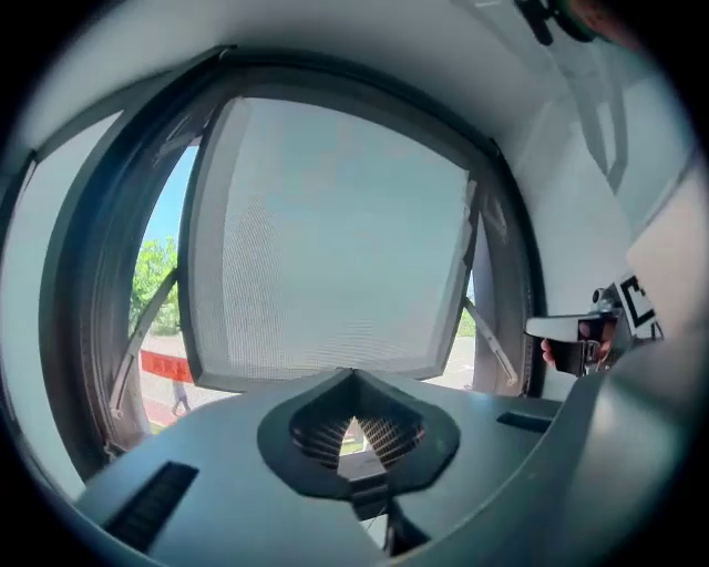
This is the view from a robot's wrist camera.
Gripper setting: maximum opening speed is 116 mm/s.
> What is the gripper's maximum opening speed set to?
116 mm/s
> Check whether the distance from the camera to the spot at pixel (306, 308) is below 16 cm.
No
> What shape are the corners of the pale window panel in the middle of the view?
The panel's corners are rounded.
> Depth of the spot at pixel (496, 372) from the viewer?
Around 37.9 cm
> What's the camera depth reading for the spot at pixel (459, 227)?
Around 48.8 cm
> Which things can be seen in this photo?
A propped-open window, a dark gripper, green foliage outside, a red-orange band outside and a hand near a device with a black-and-white marker.
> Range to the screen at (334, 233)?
Around 38.8 cm
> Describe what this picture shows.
A fisheye view past a gripper shows a tilted-open window with a pale panel, and sunlit greenery and pavement outside.
